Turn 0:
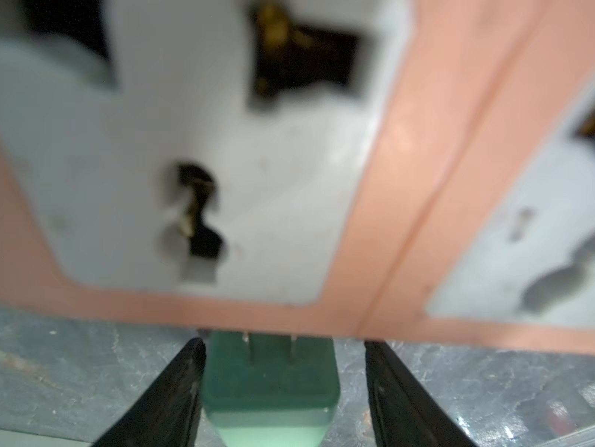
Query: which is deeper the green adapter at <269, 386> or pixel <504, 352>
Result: My answer is pixel <504, 352>.
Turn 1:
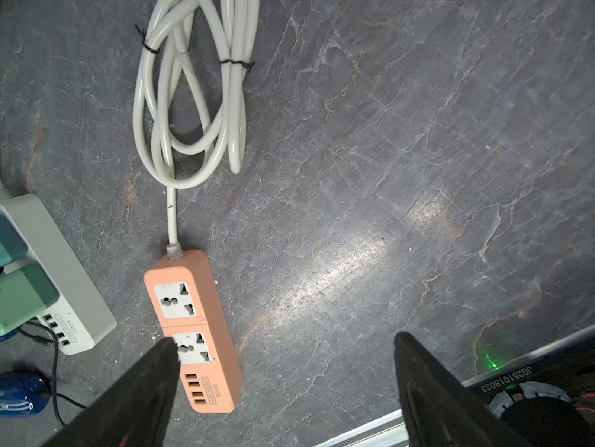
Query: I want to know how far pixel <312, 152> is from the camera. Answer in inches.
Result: Maybe 7.9 inches.
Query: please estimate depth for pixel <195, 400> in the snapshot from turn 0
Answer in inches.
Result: Its depth is about 3.4 inches.
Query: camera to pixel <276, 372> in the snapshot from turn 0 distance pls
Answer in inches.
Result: 2.9 inches.
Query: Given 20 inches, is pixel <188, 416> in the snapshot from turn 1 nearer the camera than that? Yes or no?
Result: yes
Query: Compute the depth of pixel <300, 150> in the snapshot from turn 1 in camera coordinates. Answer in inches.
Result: Its depth is about 7.9 inches.
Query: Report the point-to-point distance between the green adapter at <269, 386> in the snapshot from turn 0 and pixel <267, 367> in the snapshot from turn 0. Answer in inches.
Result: Just about 0.2 inches.
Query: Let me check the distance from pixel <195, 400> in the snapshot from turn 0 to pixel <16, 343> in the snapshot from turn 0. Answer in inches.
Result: Just about 3.2 inches.
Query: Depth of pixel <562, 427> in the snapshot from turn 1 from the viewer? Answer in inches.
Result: 6.8 inches, roughly.
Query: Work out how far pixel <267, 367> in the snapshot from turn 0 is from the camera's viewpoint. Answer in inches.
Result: Maybe 2.9 inches.
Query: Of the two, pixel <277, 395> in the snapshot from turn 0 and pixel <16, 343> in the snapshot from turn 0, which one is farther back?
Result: Pixel <16, 343> in the snapshot from turn 0, by depth.
